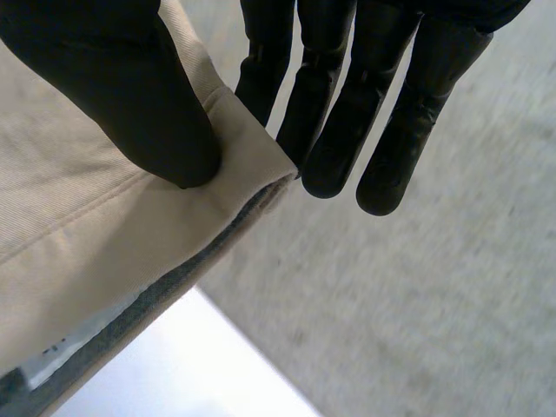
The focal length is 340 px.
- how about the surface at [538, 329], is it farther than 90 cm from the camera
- Nope
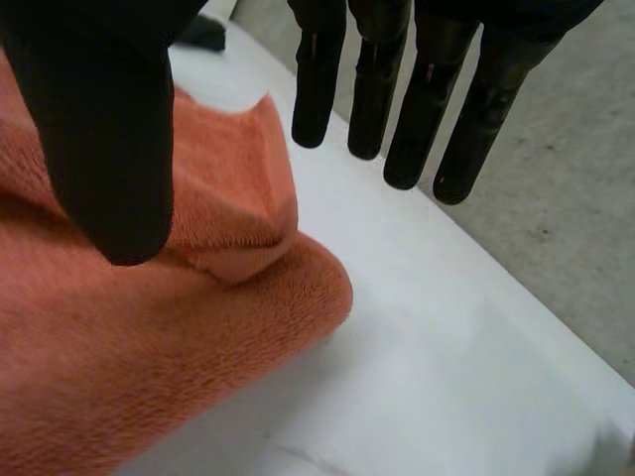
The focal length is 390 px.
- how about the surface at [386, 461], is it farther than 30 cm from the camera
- Nope
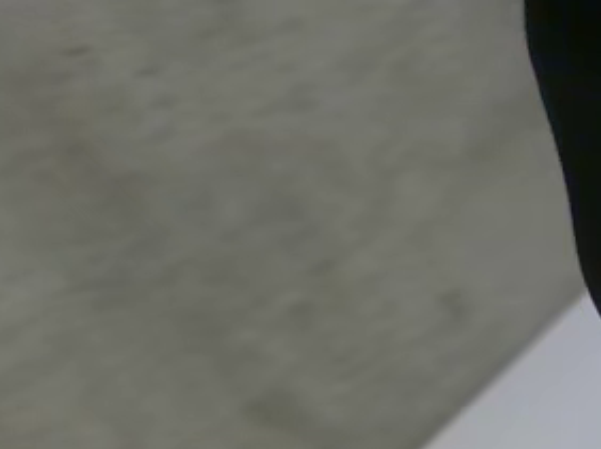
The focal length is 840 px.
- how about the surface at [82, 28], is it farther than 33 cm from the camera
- Yep
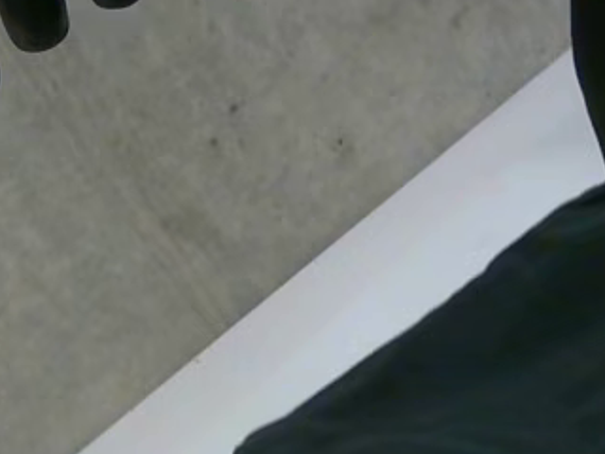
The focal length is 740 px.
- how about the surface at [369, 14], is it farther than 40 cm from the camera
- Yep
